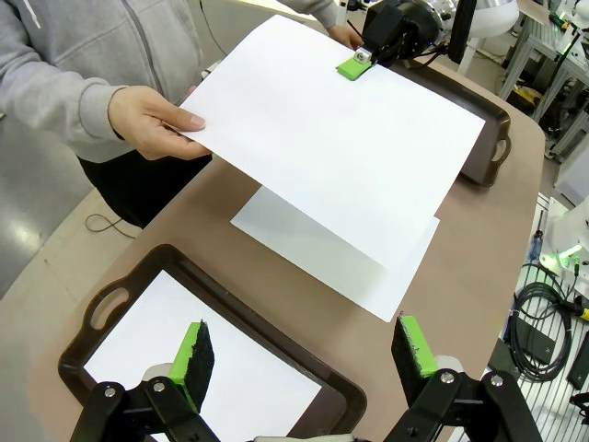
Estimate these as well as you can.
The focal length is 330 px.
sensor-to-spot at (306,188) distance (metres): 0.32
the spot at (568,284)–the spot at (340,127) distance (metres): 0.78
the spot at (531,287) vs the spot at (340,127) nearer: spot at (340,127)
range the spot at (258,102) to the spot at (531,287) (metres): 0.74
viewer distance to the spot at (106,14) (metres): 0.35
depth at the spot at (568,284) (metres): 0.67
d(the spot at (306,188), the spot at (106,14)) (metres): 0.41
